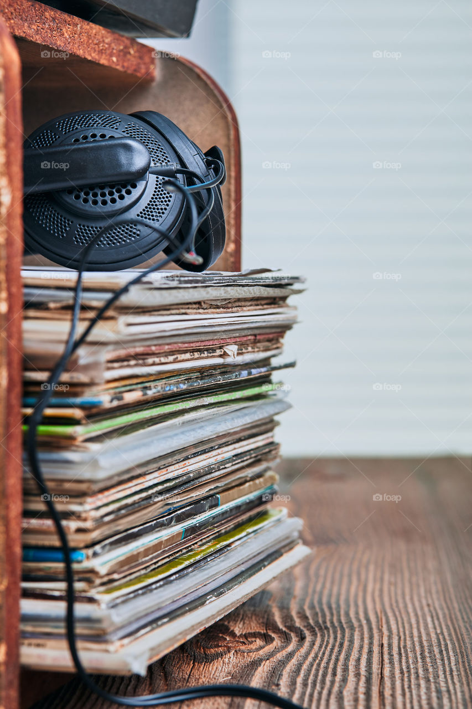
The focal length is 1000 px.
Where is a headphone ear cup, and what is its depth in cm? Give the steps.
Position in the image: (199, 166)
Edges: (161, 113), (213, 262)
Apparent span = sqrt((213 - 161)^2 + (262 - 113)^2) = 158 px
Real span ≈ 9.5 cm
Depth = focal length * real span / apparent span = 1000 * 9.5 / 158 = 60.1 cm
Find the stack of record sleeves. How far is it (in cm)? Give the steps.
Position in the image: (154, 460)
Edges: (118, 673), (186, 273)
Apparent span = sqrt((186 - 118)^2 + (673 - 273)^2) = 406 px
Real span ≈ 20.5 cm
Depth = focal length * real span / apparent span = 1000 * 20.5 / 406 = 50.5 cm
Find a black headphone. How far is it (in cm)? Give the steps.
Position in the image: (120, 190)
Edges: (25, 179), (222, 204)
Apparent span = sqrt((222 - 25)^2 + (204 - 179)^2) = 199 px
Real span ≈ 11.1 cm
Depth = focal length * real span / apparent span = 1000 * 11.1 / 199 = 55.8 cm
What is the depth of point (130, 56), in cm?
62.8
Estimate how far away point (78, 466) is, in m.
0.46
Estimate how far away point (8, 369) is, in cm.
43.7
